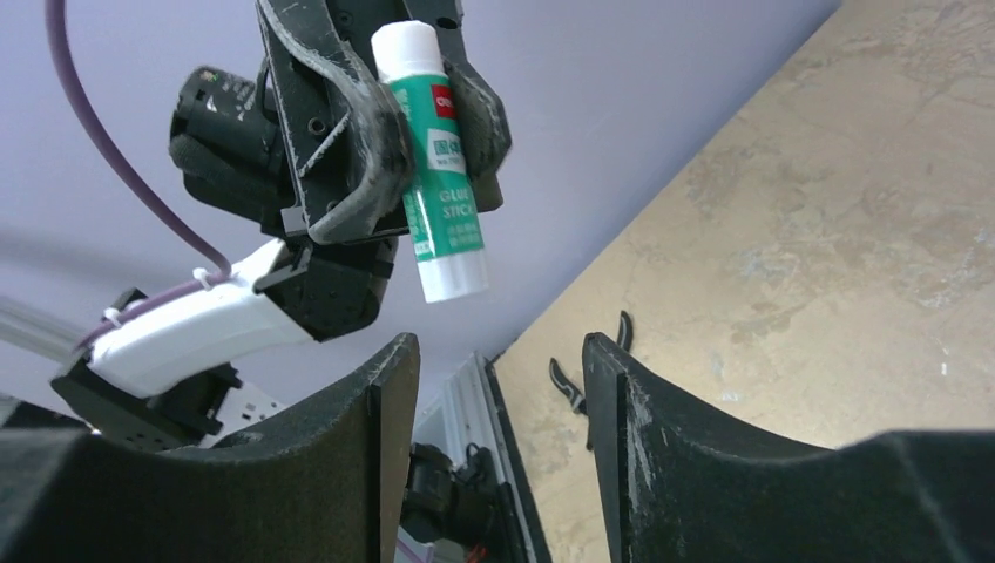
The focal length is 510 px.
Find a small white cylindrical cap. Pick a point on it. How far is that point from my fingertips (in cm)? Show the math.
Where the fingertips would meet: at (500, 378), depth ~ 14.8 cm
Small white cylindrical cap: at (405, 40), depth ~ 13.4 cm
Ahead = object depth - fingertip depth = 13.4 - 14.8 = -1.4 cm
Right of the fingertips ~ -2.5 cm
Down from the fingertips ~ -9.2 cm
Total distance = sqrt(ahead**2 + right**2 + down**2) = sqrt((-1.4)**2 + (-2.5)**2 + (-9.2)**2) = 9.6 cm
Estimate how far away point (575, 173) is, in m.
0.73
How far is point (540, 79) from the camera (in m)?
0.66
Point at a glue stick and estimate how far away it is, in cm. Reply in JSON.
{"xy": [440, 205], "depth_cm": 13.0}
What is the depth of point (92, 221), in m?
0.64
